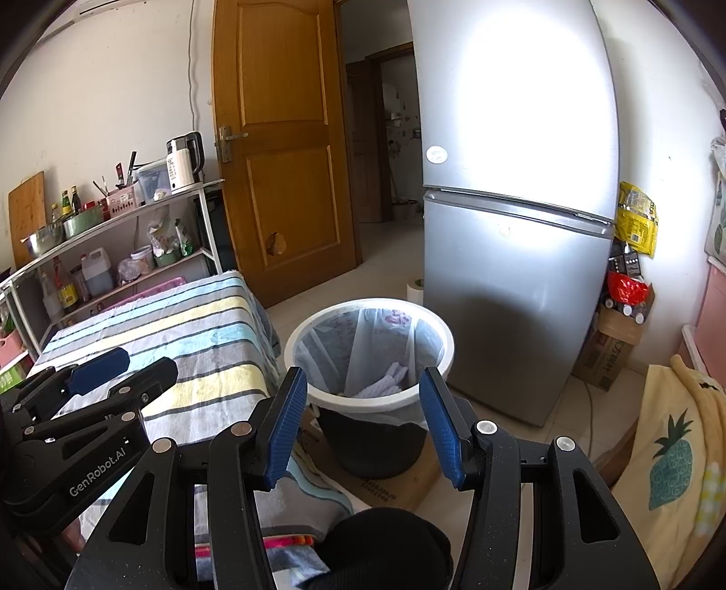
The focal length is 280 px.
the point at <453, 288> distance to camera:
703 mm
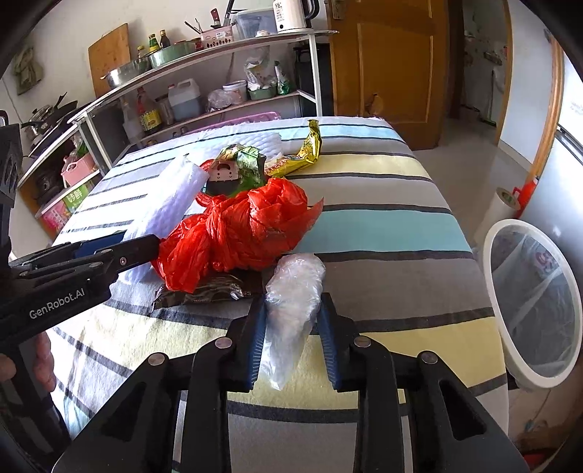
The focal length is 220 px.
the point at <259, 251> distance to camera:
125 mm
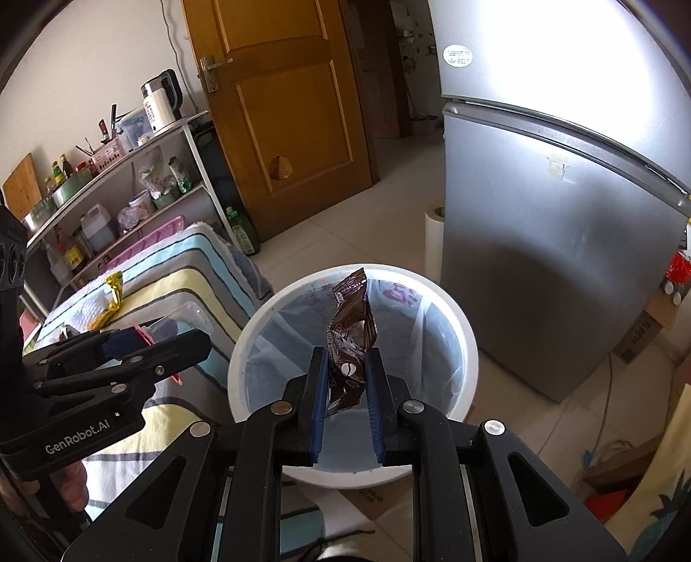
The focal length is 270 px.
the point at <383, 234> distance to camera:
1173 mm
